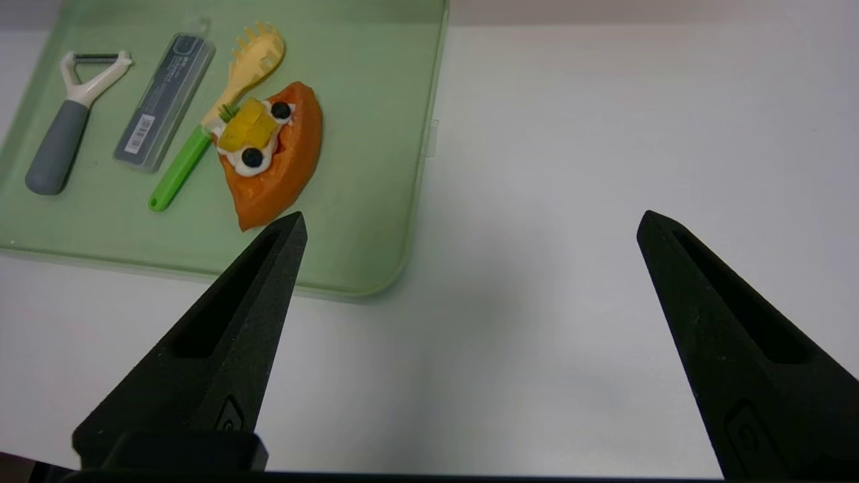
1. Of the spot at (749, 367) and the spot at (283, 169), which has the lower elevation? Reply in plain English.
It's the spot at (283, 169).
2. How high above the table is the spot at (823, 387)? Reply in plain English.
It's 20.3 cm up.
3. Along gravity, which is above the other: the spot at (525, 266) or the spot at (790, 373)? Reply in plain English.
The spot at (790, 373) is higher.
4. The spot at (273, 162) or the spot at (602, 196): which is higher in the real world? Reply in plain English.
It's the spot at (273, 162).
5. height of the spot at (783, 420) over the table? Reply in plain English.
It's 20.5 cm up.
